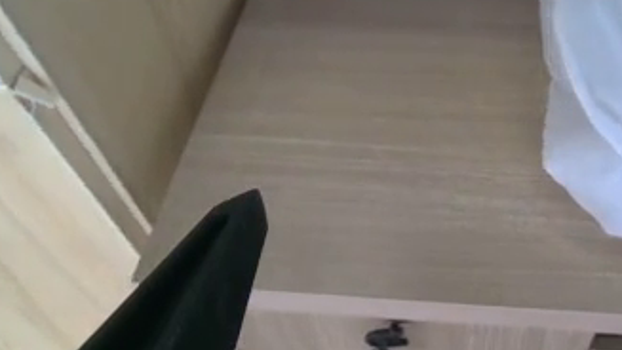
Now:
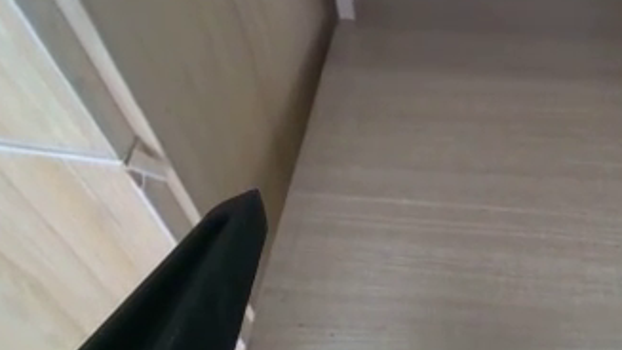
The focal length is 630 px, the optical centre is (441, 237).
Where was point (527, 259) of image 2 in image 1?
[405, 191]
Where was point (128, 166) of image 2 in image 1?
[14, 91]
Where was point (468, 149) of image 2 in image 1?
[363, 96]
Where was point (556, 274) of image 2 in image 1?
[430, 204]
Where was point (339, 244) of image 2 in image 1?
[233, 179]
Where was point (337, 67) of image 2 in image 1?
[249, 24]
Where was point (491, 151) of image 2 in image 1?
[384, 97]
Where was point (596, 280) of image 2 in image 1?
[467, 209]
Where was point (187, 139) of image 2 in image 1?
[80, 74]
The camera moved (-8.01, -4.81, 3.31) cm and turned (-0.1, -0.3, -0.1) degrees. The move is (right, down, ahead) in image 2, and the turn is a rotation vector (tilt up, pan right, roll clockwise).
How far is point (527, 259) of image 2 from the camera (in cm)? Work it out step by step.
Match in image 1: (405, 191)
Lens distortion: small
With the camera's turn undone = (405, 191) rotated by (0.1, 0.3, 0.1) degrees = (408, 190)
Shift in x = 408 - 527 = -119 px
Pixels from centre = 408 - 441 = -33 px
Depth = (focal length * move right - pixels from centre * move ahead) / shift = (630 * (-8.01) - (-33) * 3.31) / (-119) = (-5046.3 - (-109.23)) / (-119) = -4937.07 / (-119) = 41.5 cm
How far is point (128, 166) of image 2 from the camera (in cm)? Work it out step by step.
Match in image 1: (14, 91)
Lens distortion: small
With the camera's turn undone = (14, 91) rotated by (0.1, 0.3, 0.1) degrees = (19, 90)
Shift in x = 19 - 128 = -109 px
Pixels from centre = 19 - 441 = -422 px
Depth = (focal length * move right - pixels from centre * move ahead) / shift = (630 * (-8.01) - (-422) * 3.31) / (-109) = (-5046.3 - (-1396.82)) / (-109) = -3649.48 / (-109) = 33.5 cm
